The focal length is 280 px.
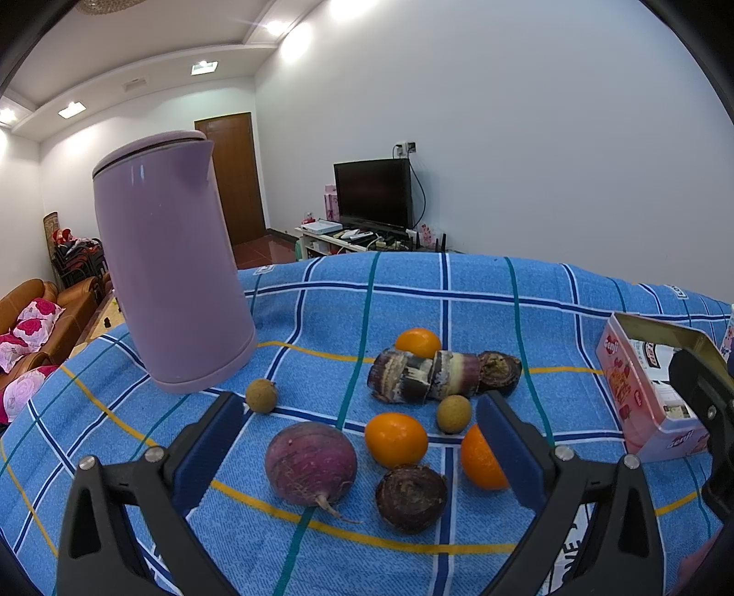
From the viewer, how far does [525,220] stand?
1.143 meters

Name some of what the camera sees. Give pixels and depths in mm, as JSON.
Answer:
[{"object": "small brown longan", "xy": [260, 396], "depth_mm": 197}, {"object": "kettle", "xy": [172, 279], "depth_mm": 191}, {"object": "purple radish", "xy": [311, 463], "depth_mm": 121}, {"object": "dark halved root", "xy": [412, 498], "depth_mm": 121}]

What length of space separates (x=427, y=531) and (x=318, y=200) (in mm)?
2860

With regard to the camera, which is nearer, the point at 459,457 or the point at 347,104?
the point at 459,457

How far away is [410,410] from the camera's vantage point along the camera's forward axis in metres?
0.201

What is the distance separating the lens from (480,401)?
10.3 centimetres

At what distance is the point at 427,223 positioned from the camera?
5.496ft

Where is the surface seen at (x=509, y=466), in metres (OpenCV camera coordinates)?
(0.050, 0.051, 0.073)

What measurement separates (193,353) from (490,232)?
4.848 feet

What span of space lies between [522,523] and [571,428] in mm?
90

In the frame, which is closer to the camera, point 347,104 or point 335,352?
point 335,352

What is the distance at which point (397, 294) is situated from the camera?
0.949 feet

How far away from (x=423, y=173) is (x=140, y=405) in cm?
175.3

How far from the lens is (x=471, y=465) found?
135 mm

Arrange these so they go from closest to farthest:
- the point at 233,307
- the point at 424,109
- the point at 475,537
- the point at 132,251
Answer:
the point at 475,537 < the point at 132,251 < the point at 233,307 < the point at 424,109

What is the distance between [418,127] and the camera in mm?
1417

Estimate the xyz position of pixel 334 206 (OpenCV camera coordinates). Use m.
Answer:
(-0.206, -0.904, 2.243)

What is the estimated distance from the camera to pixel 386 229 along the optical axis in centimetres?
174.4
